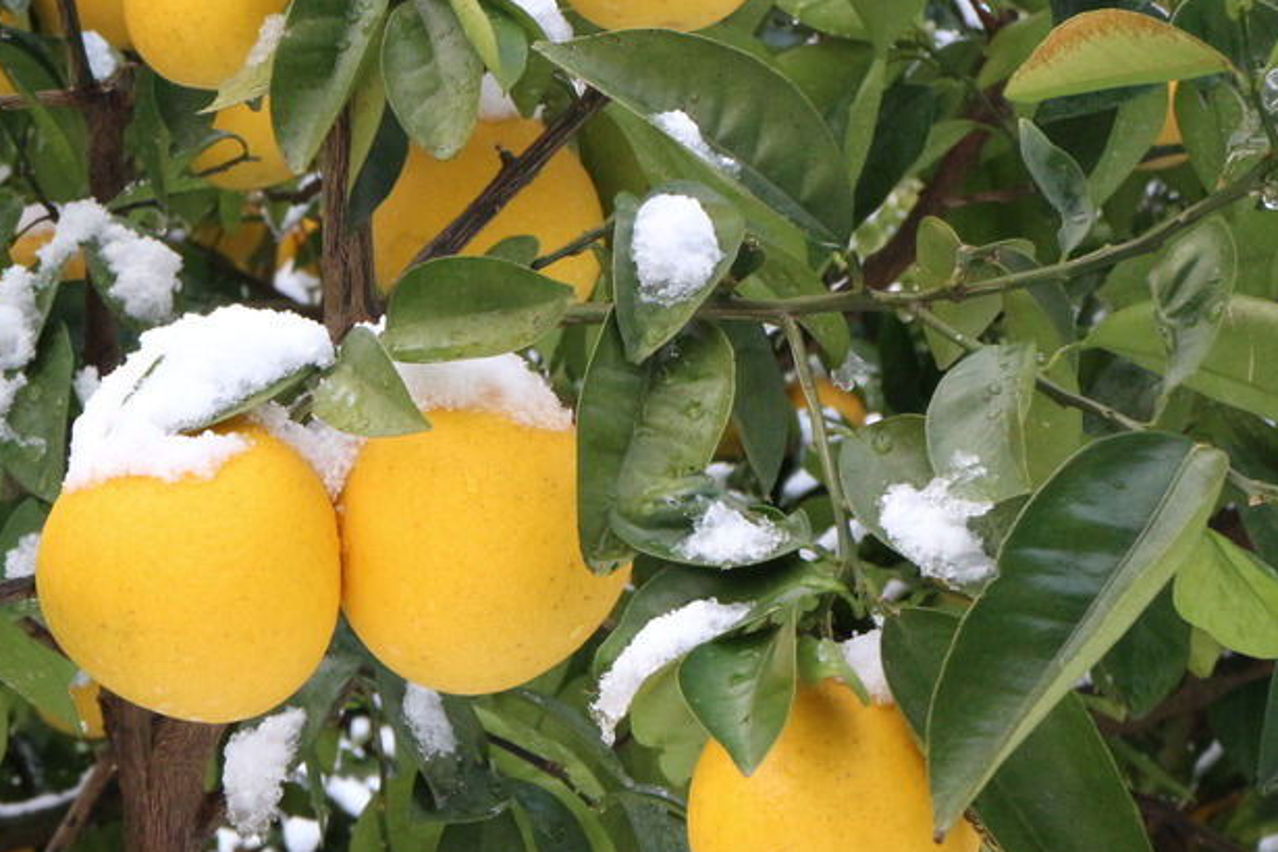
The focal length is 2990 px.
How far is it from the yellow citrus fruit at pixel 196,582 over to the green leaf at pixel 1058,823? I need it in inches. 9.4 inches
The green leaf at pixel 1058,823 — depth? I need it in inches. 31.2 inches
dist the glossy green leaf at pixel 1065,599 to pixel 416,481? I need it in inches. 7.5 inches
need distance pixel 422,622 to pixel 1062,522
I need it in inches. 7.2 inches
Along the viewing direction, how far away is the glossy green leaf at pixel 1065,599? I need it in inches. 28.8 inches
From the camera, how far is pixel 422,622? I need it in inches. 32.7 inches
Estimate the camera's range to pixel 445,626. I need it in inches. 32.6 inches
